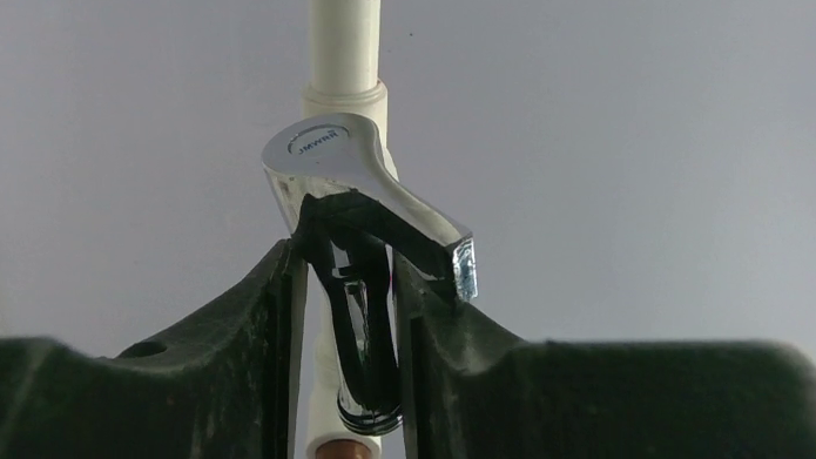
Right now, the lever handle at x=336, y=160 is 36mm from the gripper tips.
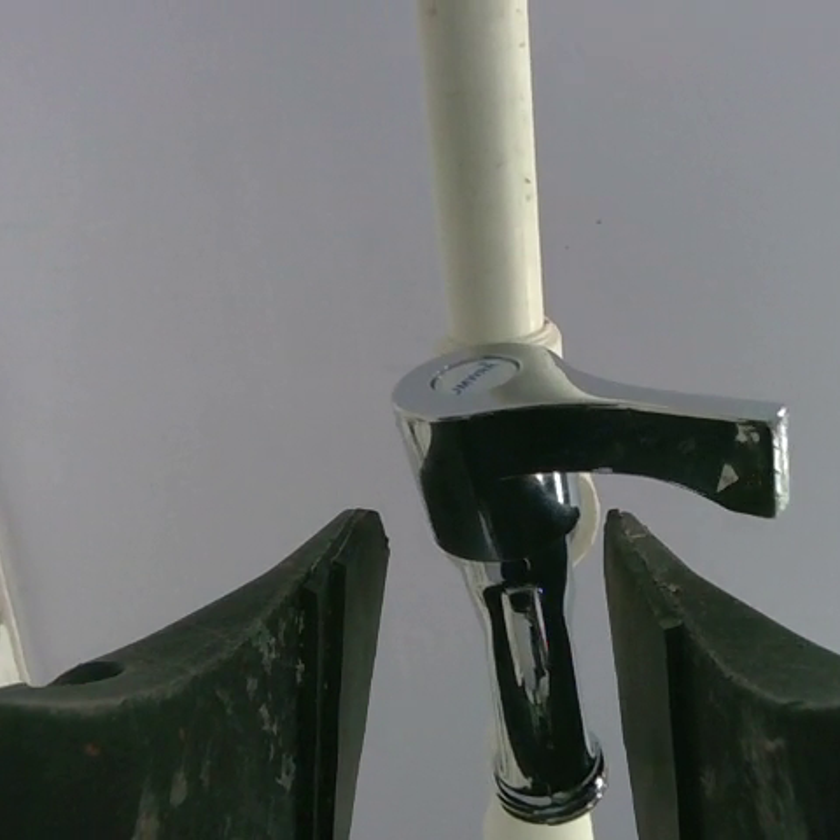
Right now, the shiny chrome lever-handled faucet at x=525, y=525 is 26mm from the gripper tips.
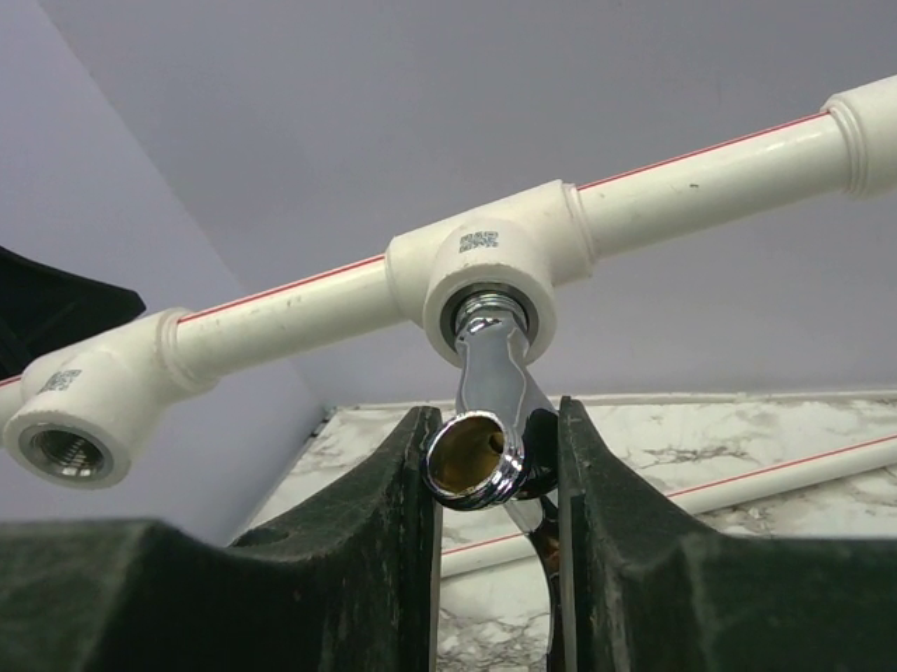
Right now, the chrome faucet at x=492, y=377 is 17mm from the gripper tips.
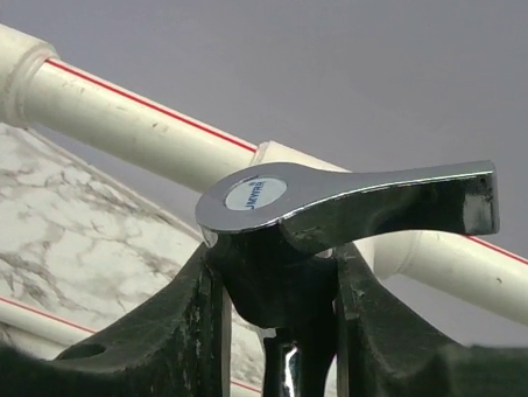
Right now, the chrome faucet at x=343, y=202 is 49mm from the gripper tips.
